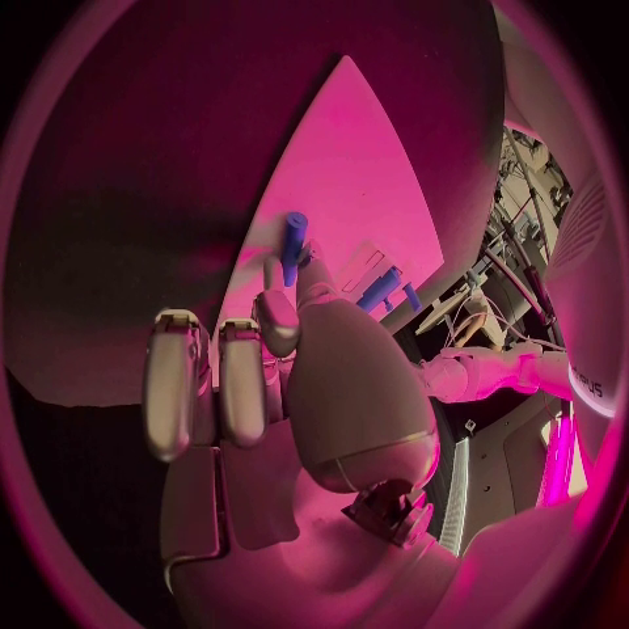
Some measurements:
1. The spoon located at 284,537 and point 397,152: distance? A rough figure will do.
I can't tell, because I don't see any spoon.
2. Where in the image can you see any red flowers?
The camera can't see the red flowers from here.
3. Is point 442,201 or is point 345,167 the farther one from the camera?
Point 442,201.
4. How far do you reckon point 243,171 is from point 379,240? A rough figure will do.
About 139 mm.
